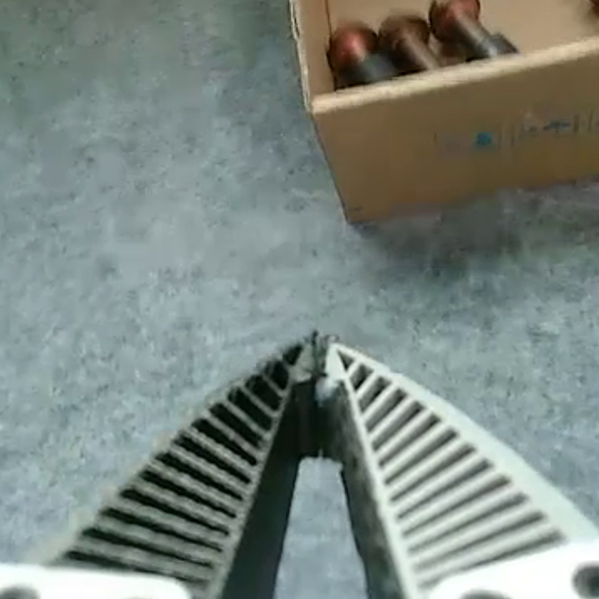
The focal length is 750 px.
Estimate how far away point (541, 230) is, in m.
0.23
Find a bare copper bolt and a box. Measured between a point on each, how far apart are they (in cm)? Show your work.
Bare copper bolt: at (405, 30), depth ≈ 27.1 cm
Box: at (569, 97), depth ≈ 21.1 cm
Gap in the image plane ≈ 5.5 cm
Depth gap = 27.1 − 21.1 = 6.0 cm
Distance = √(gap in the image plane² + depth gap²) = √(5.5² + 6.0²) = 8.1 cm
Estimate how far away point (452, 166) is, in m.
0.23
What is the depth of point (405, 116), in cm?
21.0
